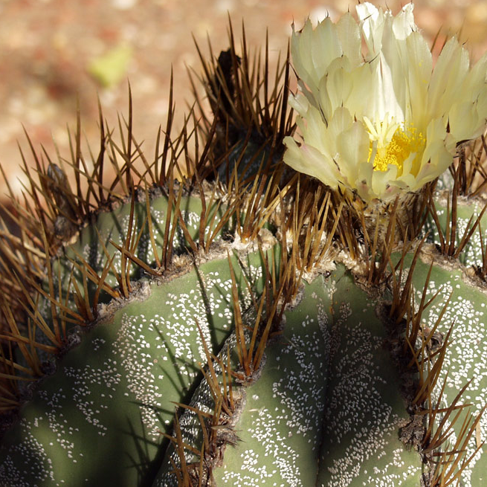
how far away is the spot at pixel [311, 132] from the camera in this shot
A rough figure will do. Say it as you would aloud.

twenty-seven centimetres

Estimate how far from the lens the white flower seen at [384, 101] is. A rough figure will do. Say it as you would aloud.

twenty-nine centimetres

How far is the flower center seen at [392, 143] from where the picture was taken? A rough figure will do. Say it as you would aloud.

twenty-nine centimetres

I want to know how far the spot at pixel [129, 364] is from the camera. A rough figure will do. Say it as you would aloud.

twenty-nine centimetres

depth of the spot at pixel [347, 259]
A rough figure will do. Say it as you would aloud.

thirty centimetres

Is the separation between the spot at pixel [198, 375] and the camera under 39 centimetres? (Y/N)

Y

